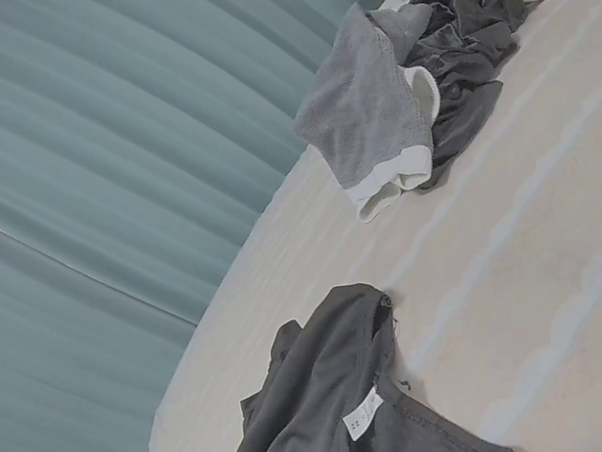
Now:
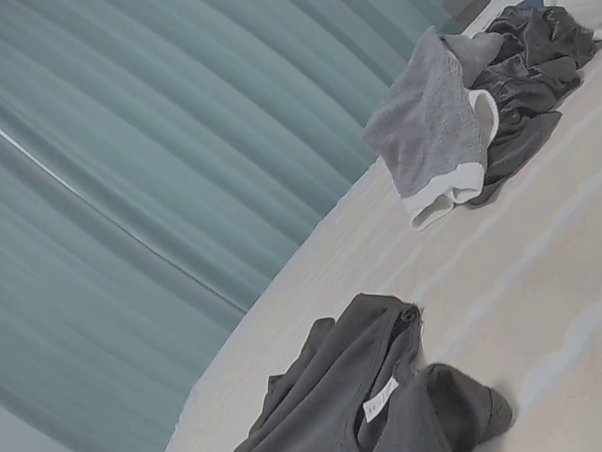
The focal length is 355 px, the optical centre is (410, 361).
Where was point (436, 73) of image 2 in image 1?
[365, 53]
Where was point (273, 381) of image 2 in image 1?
[246, 403]
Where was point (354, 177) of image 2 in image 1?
[287, 168]
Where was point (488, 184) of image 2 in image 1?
[437, 167]
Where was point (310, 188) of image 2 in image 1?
[245, 188]
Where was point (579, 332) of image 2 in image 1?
[565, 324]
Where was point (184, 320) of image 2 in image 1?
[135, 344]
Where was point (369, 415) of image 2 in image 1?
[355, 432]
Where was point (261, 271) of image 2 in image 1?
[206, 279]
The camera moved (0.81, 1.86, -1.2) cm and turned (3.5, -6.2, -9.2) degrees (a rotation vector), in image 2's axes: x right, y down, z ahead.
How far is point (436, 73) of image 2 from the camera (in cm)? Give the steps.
In image 1: (365, 53)
Lens distortion: too large to triangulate
Depth ~ 29.8 cm
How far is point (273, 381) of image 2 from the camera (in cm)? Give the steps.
In image 1: (246, 403)
Lens distortion: too large to triangulate
Depth ~ 37.2 cm
